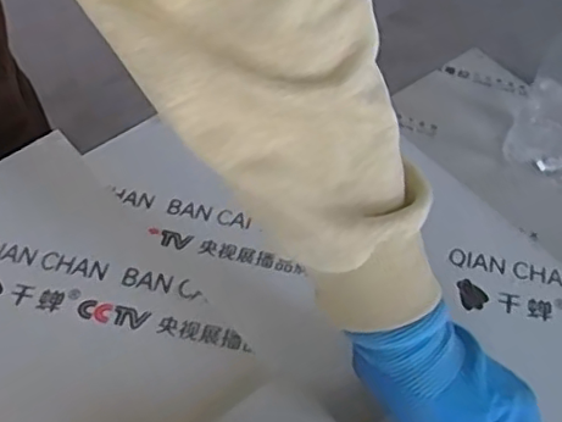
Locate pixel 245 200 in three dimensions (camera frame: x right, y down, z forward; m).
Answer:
(-0.016, -0.005, 0.312)

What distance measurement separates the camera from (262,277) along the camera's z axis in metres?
0.498

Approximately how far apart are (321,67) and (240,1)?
0.046 metres

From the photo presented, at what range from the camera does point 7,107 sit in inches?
24.06

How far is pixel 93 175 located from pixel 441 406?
32.4 cm

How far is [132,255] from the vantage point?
0.493 meters

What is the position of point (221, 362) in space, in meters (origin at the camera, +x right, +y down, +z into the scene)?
(-0.038, 0.095, 0.445)

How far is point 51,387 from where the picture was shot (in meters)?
0.441

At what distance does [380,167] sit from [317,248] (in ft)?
0.169

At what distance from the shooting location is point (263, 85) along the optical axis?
0.300 m

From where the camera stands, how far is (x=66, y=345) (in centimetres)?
45.3

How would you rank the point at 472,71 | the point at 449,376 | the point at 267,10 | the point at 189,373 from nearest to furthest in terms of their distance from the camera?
the point at 267,10
the point at 449,376
the point at 189,373
the point at 472,71

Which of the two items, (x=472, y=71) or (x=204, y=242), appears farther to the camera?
(x=472, y=71)

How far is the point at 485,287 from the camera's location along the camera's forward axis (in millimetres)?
497

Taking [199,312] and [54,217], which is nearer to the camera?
[199,312]

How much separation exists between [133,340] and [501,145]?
40.2 centimetres

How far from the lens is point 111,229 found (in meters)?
0.508

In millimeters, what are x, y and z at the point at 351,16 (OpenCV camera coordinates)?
(32, -89, 307)

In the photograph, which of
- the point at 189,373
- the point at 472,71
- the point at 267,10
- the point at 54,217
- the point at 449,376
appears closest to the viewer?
the point at 267,10

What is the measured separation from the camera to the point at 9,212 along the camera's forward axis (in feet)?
1.669

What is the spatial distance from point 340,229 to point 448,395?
107mm

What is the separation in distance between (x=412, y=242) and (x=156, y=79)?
0.143m

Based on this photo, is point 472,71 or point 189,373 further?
point 472,71
